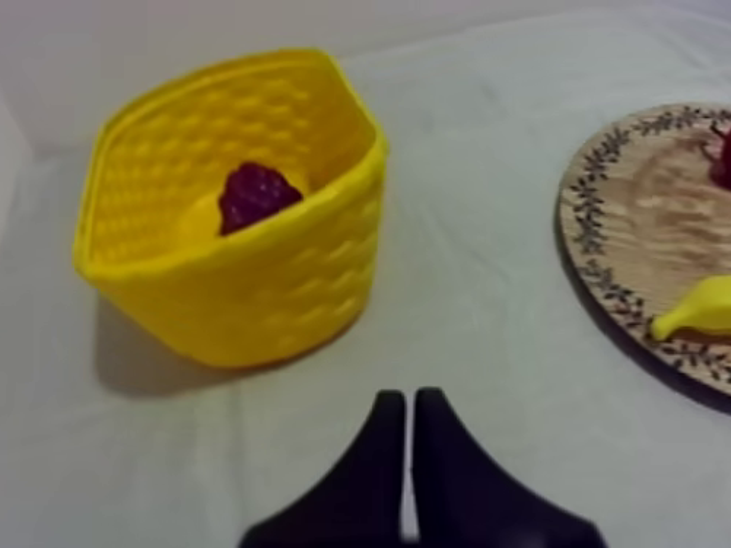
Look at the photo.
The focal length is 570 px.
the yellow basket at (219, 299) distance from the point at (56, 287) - 26.7 cm
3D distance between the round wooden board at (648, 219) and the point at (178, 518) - 37.2 cm
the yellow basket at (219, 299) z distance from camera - 28.9 cm
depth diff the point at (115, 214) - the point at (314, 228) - 9.0 cm
